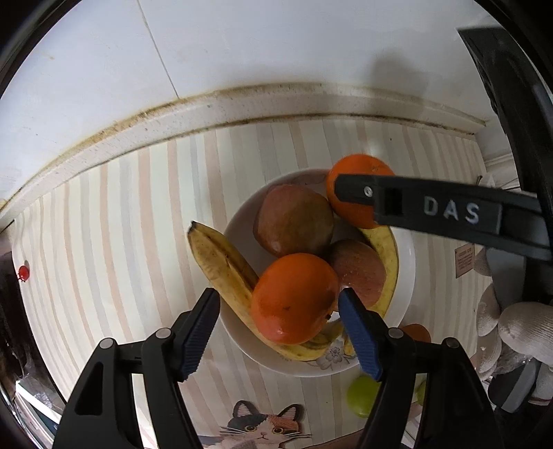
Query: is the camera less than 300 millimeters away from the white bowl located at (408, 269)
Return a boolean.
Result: True
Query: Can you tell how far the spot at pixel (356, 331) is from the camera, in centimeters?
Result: The depth is 8.3 centimeters.
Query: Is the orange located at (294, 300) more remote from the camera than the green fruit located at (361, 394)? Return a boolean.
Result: False
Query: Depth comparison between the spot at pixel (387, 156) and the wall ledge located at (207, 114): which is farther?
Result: The spot at pixel (387, 156).
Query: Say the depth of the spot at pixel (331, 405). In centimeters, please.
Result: 21.4 centimeters from the camera.
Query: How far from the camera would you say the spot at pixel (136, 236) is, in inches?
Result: That's 7.6 inches.
